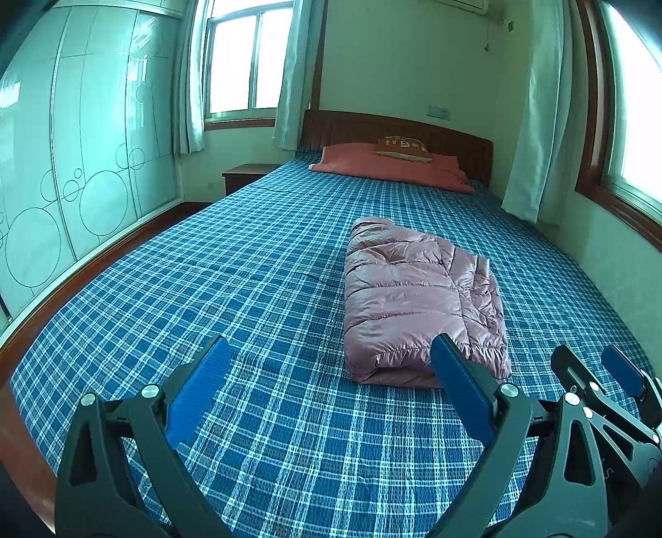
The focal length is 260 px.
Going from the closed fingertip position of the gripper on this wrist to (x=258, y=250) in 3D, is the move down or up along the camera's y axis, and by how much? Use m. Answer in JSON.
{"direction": "up", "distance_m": 0.077}

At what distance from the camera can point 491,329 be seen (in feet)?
0.998

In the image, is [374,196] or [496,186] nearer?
[374,196]

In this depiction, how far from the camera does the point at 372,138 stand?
152.0cm

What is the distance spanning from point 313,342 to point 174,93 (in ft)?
7.232

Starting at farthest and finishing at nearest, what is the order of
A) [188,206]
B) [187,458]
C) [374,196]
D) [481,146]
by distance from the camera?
[188,206]
[481,146]
[374,196]
[187,458]

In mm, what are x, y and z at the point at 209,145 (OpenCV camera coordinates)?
(-971, -987, 1709)

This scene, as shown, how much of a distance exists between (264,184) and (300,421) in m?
1.000

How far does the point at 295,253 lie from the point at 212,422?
15.66 inches

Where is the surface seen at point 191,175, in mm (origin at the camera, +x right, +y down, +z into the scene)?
(-1189, -794, 1842)

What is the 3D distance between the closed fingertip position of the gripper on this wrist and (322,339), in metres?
0.243

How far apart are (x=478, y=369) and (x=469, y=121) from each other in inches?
75.95

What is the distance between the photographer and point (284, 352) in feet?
1.101

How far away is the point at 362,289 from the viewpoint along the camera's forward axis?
0.368 m

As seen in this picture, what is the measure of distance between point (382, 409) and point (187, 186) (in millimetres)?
2272

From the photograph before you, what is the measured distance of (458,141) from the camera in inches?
56.28

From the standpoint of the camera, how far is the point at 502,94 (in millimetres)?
1222

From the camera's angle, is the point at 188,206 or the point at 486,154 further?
the point at 188,206

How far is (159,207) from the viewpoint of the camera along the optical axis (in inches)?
74.92

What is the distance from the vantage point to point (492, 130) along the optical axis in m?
1.378

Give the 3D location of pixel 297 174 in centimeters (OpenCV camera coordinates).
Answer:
(-17.6, -48.9, 126.1)

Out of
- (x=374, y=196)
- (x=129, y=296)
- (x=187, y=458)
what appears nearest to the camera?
(x=187, y=458)

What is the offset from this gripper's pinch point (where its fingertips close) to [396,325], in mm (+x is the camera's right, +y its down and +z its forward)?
(79, 34, 170)

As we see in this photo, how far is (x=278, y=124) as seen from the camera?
4.810ft

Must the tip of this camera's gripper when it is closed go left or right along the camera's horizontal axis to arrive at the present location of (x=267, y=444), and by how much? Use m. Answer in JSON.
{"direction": "left", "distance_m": 0.069}

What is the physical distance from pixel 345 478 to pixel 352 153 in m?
1.524

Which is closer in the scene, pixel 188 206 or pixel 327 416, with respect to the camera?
pixel 327 416
